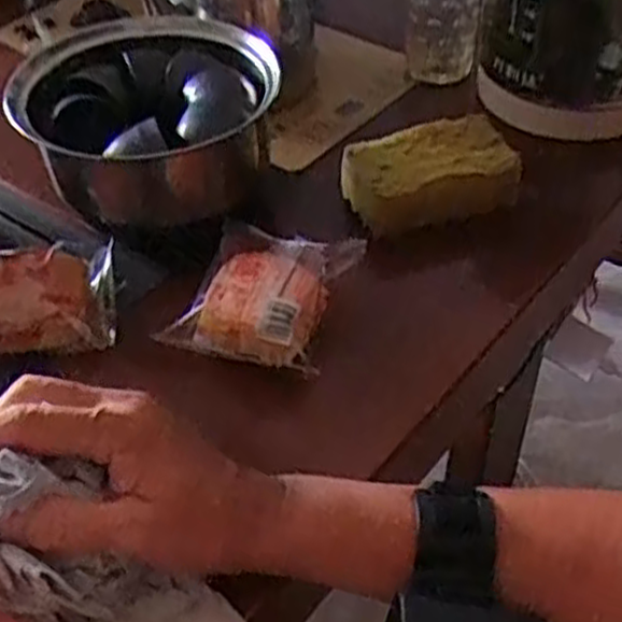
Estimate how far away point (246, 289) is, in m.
0.484
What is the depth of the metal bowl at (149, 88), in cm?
56.4
